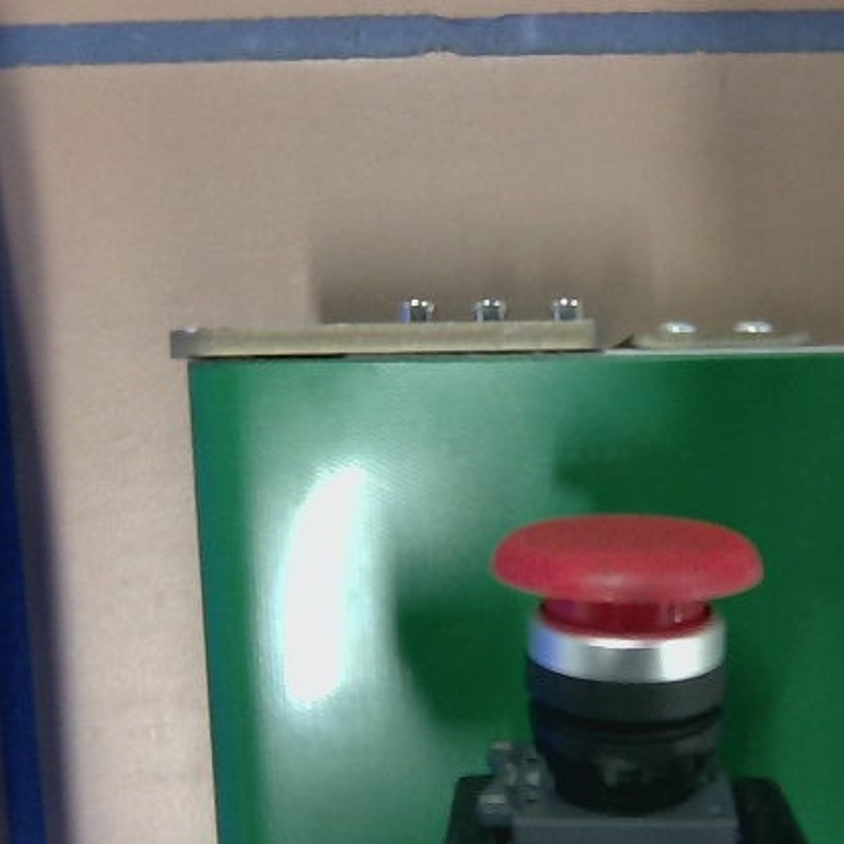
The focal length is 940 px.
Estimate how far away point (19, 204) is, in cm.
23.7
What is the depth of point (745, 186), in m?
0.238
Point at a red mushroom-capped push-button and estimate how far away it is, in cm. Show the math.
Position in the image: (608, 571)
Opposite edges: (496, 573), (761, 573)
Size in pixels = 761 - 496 = 265 px
Real size ~ 4.1 cm
Distance from the camera = focal length * real size / size in pixels = 940 * 4.1 / 265 = 14.5 cm
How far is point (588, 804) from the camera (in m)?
0.135
